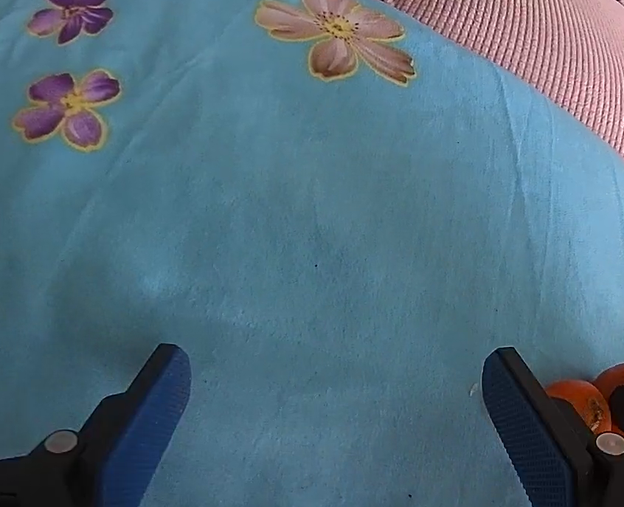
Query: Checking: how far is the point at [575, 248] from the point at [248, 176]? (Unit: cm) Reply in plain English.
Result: Going straight from the point at [575, 248] to the point at [248, 176] covers 16.5 cm.
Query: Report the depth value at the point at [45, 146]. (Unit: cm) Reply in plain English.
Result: The estimated depth of the point at [45, 146] from the camera is 13.9 cm.
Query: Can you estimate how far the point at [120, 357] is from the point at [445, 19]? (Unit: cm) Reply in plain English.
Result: Between the point at [445, 19] and the point at [120, 357], the distance is 32.5 cm.
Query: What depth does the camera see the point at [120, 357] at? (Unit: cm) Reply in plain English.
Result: The point at [120, 357] is at a depth of 12.2 cm.
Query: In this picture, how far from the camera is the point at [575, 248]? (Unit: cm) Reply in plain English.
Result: The depth of the point at [575, 248] is 20.3 cm.
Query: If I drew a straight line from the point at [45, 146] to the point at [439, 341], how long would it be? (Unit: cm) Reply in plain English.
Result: A straight line from the point at [45, 146] to the point at [439, 341] would be 15.9 cm long.
